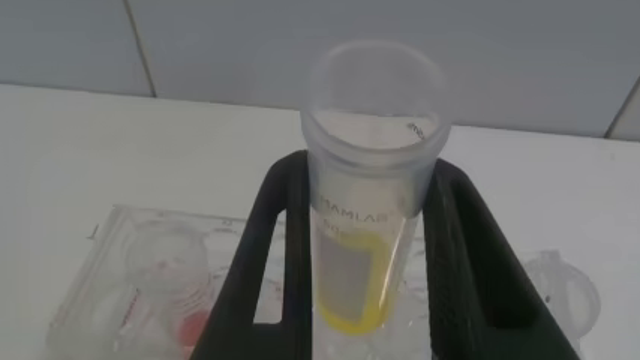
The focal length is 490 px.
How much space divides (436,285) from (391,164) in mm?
27

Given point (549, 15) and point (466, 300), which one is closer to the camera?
point (466, 300)

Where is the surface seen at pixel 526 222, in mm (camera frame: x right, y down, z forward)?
(151, 31, 351)

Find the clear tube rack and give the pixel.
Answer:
(134,293)

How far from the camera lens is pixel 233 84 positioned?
0.426 metres

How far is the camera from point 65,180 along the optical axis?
0.377 m

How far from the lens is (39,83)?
17.84 inches

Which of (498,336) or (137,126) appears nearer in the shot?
(498,336)

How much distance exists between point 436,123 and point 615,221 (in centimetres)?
31.2

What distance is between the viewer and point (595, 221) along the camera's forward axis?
352mm

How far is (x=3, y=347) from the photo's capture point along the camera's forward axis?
28.7 cm

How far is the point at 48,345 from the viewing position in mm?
288

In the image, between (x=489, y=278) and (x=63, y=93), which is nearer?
(x=489, y=278)

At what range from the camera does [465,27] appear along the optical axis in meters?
0.359

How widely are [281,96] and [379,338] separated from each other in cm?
23.3

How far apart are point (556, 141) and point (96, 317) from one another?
37.5 centimetres

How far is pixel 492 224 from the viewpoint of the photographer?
99mm

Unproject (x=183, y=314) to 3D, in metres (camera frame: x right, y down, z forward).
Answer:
(-0.057, 0.057, 0.204)
